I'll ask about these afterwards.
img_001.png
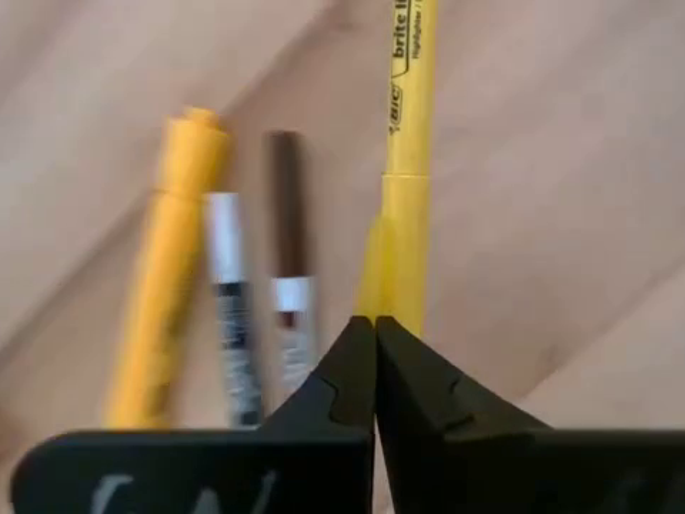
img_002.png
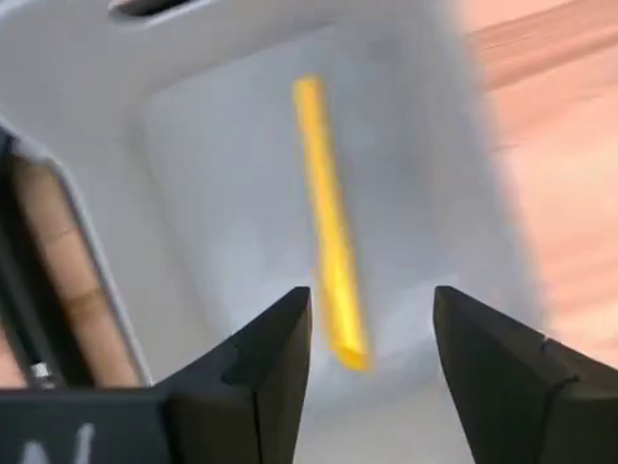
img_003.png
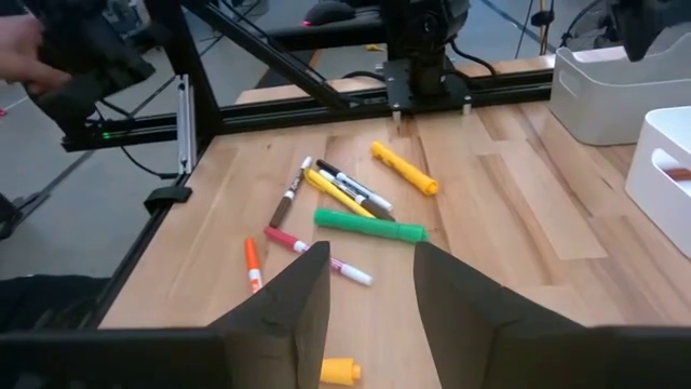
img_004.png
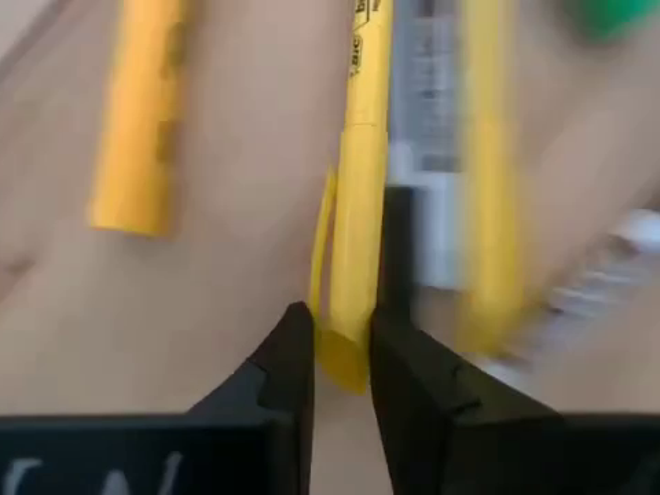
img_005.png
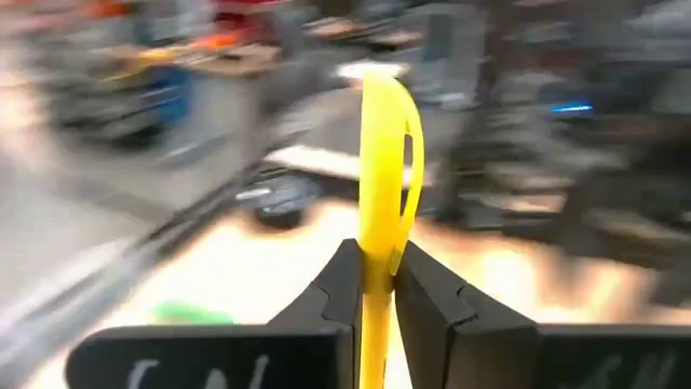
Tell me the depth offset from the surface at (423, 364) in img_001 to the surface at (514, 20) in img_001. 2.6 inches
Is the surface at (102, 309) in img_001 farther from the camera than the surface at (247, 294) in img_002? No
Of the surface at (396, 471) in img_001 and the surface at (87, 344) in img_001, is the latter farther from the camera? Yes
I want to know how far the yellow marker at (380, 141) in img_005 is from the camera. 3.5 inches
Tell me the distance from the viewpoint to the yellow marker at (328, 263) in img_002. 7.7 inches
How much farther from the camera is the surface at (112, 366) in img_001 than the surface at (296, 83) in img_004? 1.4 inches
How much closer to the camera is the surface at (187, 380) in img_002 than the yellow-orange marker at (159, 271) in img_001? 3.2 inches
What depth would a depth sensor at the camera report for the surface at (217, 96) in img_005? 126.3 inches
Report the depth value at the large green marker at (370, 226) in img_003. 14.2 inches
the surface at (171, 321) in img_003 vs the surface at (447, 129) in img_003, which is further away The surface at (447, 129) in img_003
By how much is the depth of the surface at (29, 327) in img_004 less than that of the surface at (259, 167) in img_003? 14.6 inches
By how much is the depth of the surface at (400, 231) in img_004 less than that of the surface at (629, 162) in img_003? 11.1 inches
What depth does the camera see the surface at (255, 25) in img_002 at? 6.9 inches
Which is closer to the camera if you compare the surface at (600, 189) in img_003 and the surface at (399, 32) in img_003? The surface at (600, 189) in img_003
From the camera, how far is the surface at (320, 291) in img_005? 2.8 inches
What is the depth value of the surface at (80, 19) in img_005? 96.8 inches
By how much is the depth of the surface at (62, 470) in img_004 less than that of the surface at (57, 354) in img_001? 5.1 inches
